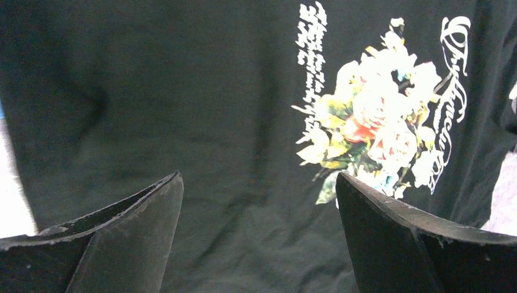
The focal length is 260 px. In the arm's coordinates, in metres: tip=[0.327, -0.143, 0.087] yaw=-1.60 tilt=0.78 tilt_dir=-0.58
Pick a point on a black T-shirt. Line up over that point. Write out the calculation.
Black T-shirt: at (228, 91)
Going straight down, the gripper lands at: (217, 151)
Offset right in the image: about 0.011 m
Offset up in the image: about 0.046 m
Image right, in the arm's axes = (cos(yaw), sin(yaw)) = (cos(-1.60), sin(-1.60)) = (-0.029, -1.000)
Image up, in the arm's axes = (-sin(yaw), cos(yaw)) = (1.000, -0.029)
Move = offset right * image right + offset up * image up = 0.011 * (-0.029, -1.000) + 0.046 * (1.000, -0.029) = (0.046, -0.012) m
New position = tip + move = (0.327, -0.143) + (0.046, -0.012) = (0.373, -0.155) m
Length of the move = sqrt(0.046^2 + (-0.012)^2) = 0.048 m
Already lined up (within 0.02 m)? 0.048 >= 0.02, so no
